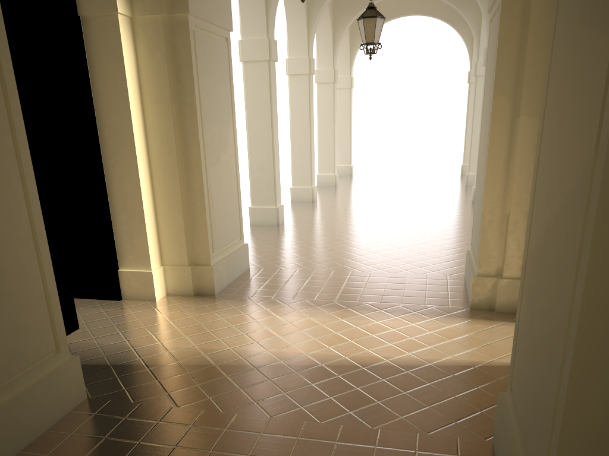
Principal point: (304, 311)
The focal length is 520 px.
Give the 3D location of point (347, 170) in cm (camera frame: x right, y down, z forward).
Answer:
(186, -617, 2279)

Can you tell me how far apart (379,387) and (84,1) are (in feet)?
18.3

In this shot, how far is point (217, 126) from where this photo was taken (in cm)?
736

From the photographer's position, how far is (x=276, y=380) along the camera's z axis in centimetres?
496

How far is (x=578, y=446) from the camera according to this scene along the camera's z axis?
2.27 m

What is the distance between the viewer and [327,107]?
60.7ft

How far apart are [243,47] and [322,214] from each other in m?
4.36

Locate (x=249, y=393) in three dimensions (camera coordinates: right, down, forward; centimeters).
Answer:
(-50, 75, 473)

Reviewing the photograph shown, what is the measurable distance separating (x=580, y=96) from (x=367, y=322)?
13.9 feet

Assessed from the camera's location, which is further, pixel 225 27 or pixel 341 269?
pixel 341 269

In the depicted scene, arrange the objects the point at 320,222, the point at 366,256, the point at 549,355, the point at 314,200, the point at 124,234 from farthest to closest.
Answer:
the point at 314,200 → the point at 320,222 → the point at 366,256 → the point at 124,234 → the point at 549,355

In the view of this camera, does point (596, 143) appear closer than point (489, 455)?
Yes

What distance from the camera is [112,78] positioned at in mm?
6386

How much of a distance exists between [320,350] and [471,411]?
1.80m

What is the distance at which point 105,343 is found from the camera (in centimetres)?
591

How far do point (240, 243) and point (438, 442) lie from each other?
541cm

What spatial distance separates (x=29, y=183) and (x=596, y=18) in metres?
3.79

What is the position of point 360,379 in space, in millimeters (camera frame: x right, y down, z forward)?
(533, 647, 4937)

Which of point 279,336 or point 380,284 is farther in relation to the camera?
point 380,284

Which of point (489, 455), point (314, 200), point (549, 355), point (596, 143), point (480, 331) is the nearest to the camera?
point (596, 143)

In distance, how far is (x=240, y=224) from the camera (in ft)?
27.7

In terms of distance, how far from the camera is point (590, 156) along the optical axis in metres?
2.04

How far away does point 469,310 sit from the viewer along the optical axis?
21.7ft
